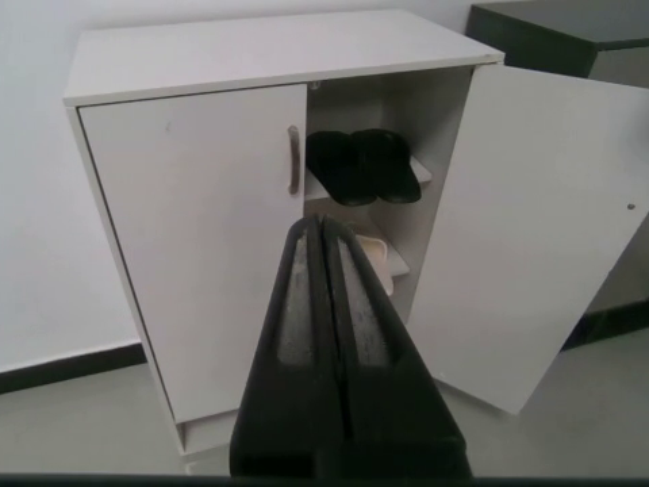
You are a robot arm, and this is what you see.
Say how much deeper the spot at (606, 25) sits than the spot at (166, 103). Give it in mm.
263mm

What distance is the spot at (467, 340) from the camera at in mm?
804mm

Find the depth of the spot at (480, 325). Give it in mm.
772mm

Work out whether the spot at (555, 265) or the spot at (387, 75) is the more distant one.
the spot at (387, 75)

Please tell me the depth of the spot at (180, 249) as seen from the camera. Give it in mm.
537mm

